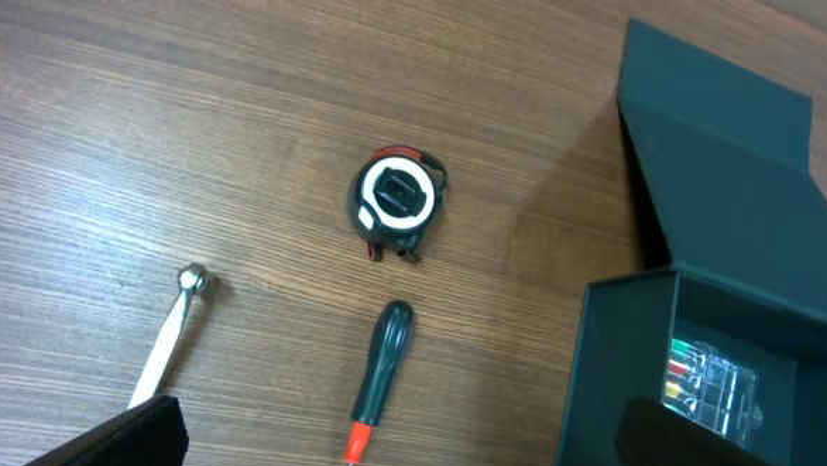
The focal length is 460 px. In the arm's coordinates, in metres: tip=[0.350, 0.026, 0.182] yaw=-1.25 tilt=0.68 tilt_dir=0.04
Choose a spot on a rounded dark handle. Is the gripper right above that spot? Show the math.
Rounded dark handle: at (393, 332)
Spot straight below the gripper: (332, 369)
Gap right in the picture ≈ 0.035 m
Gap up in the picture ≈ 0.023 m
Picture right, in the arm's axes = (cos(yaw), sin(yaw)) = (cos(-1.25), sin(-1.25)) = (0.315, -0.949)
Picture up, in the arm's axes = (-sin(yaw), cos(yaw)) = (0.949, 0.315)
Move = gap right × picture right + gap up × picture up = 0.035 × (0.315, -0.949) + 0.023 × (0.949, 0.315) = (0.033, -0.026) m
Goal = tip + move = (0.350, 0.026) + (0.033, -0.026) = (0.383, 0.000) m
Distance to move = √(0.033² + (-0.026)²) = 0.042 m
Lined up (within 0.02 m)? 0.042 ≥ 0.02, so no
